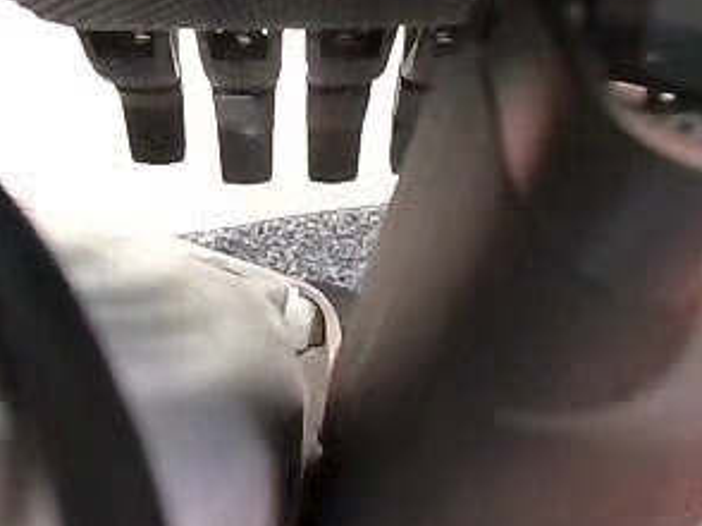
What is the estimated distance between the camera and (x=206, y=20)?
86mm

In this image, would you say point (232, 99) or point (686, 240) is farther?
point (232, 99)

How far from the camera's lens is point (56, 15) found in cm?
8.3

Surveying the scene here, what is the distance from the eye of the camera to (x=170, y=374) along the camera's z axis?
0.089 m

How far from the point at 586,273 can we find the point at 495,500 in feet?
0.089

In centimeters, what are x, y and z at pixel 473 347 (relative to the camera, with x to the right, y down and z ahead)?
(1.2, 0.8, 7.0)

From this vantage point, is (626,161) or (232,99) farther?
(232,99)

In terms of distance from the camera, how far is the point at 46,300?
2.63 inches

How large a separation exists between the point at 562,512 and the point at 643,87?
42 millimetres

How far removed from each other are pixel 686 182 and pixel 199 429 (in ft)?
0.200

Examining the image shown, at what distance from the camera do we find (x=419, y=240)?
7.6 centimetres

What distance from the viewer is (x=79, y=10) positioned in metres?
0.081

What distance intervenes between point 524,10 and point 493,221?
0.019 meters

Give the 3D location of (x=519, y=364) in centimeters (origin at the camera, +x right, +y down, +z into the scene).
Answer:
(1.5, 0.9, 6.8)

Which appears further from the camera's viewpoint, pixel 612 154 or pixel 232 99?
pixel 232 99

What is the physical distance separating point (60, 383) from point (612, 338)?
0.160ft

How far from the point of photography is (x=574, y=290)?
0.206 feet

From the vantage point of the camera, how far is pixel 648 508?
0.075 meters

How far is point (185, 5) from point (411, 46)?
0.064m

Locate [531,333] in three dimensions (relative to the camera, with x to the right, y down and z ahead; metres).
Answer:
(0.016, 0.006, 0.066)

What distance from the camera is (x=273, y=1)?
78 mm
